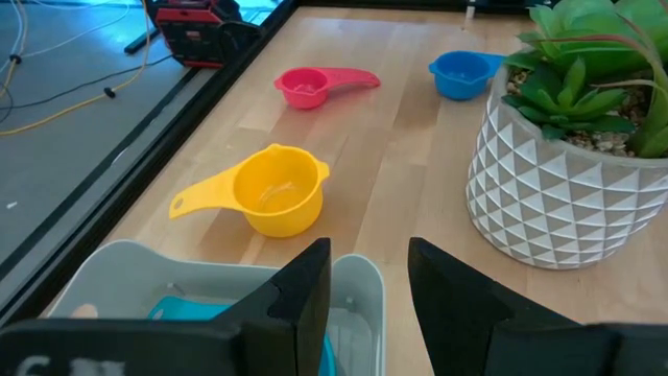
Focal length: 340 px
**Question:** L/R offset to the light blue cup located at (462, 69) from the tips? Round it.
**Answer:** 15 cm right.

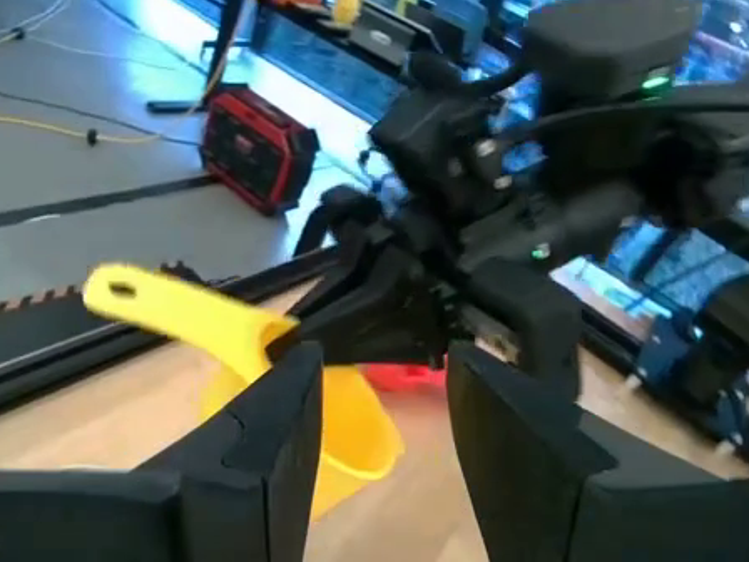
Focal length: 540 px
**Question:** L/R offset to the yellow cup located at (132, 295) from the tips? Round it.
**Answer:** 9 cm left.

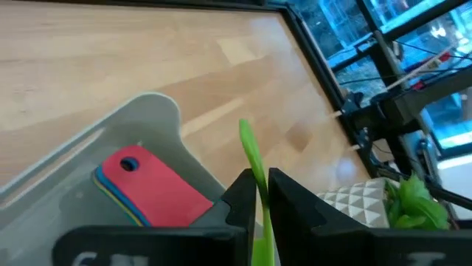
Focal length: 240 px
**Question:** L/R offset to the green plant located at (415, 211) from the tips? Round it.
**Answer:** 19 cm right.

